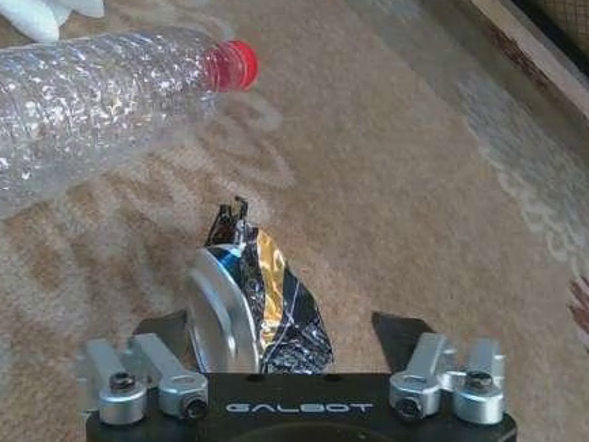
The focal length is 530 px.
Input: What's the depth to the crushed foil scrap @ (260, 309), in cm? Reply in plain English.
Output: The camera is 21.4 centimetres from the crushed foil scrap @ (260, 309).
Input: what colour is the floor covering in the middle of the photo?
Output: it's a tan, brownish colour.
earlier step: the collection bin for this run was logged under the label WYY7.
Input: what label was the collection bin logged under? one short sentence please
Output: the collection bin was logged under WYY7.
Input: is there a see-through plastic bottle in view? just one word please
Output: yes
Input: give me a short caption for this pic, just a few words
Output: robot gripper over litter on a carpet
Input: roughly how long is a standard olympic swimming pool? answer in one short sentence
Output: an olympic swimming pool is 50 metres long.
